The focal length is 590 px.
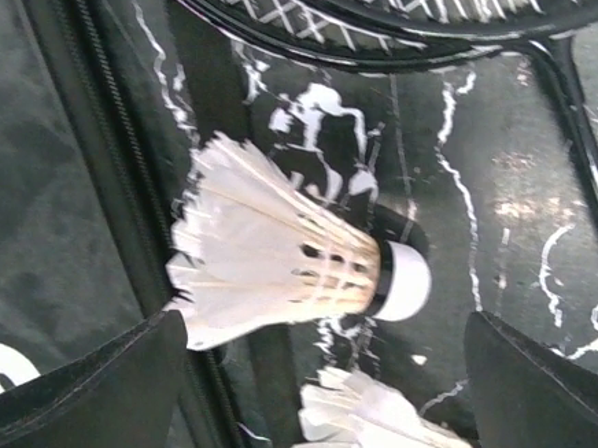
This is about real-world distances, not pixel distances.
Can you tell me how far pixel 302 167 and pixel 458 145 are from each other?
5.2 centimetres

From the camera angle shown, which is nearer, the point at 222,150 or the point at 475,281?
the point at 222,150

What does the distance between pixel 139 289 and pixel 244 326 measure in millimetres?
64

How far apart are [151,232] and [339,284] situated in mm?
74

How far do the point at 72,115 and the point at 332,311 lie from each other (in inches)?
4.04

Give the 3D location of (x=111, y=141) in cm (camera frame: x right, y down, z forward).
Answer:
(-6.1, -2.7, 19.7)

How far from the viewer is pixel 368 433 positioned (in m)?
0.187

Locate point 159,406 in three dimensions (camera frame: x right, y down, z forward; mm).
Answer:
(-29, 39, 126)

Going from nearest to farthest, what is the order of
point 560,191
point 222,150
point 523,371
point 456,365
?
point 523,371
point 222,150
point 560,191
point 456,365

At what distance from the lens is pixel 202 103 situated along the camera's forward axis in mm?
200

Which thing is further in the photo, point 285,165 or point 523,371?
point 285,165

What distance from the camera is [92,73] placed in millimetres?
191

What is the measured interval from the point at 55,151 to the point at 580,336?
194 mm

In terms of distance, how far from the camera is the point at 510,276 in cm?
20.6

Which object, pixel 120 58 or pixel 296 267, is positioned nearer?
pixel 296 267

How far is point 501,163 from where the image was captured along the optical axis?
0.629 feet

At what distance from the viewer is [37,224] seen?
20.9 cm

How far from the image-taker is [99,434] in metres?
0.095

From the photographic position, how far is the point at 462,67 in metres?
0.183

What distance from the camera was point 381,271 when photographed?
184 millimetres

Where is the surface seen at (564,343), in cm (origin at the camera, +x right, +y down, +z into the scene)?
(9.9, 4.4, 21.2)

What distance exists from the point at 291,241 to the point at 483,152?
2.82 inches

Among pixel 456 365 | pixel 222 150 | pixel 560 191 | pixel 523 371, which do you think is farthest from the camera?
pixel 456 365
